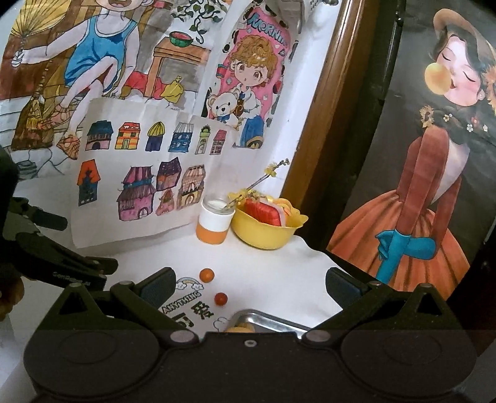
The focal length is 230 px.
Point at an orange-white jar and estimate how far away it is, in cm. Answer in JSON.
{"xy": [214, 220], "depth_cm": 53.6}
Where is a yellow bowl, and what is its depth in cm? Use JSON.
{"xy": [262, 235], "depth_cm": 57.3}
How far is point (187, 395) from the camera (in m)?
0.035
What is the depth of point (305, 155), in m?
0.677
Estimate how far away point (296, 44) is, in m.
0.532
